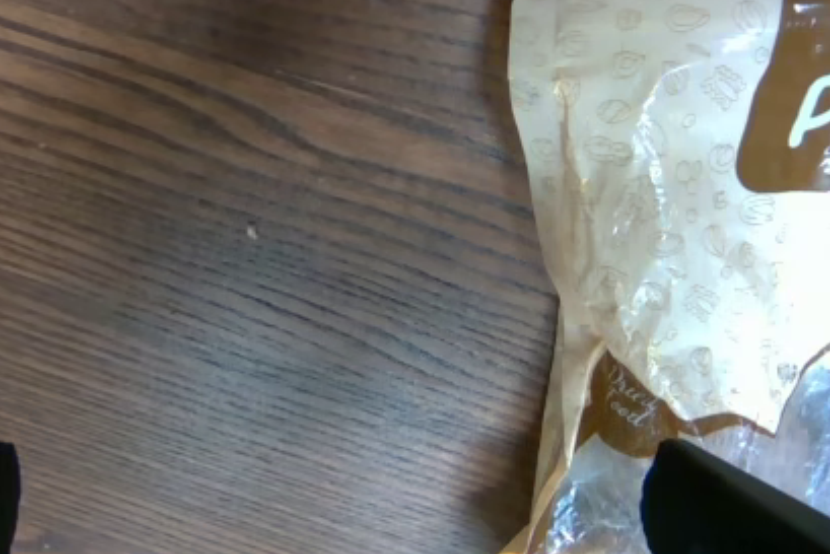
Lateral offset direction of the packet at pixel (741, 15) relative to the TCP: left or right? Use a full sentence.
The lateral correction needed for the packet at pixel (741, 15) is to the right.
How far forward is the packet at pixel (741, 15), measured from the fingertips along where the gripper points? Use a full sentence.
Looking down the gripper's axis, the fingertips are behind the packet at pixel (741, 15) by 1.8 in.
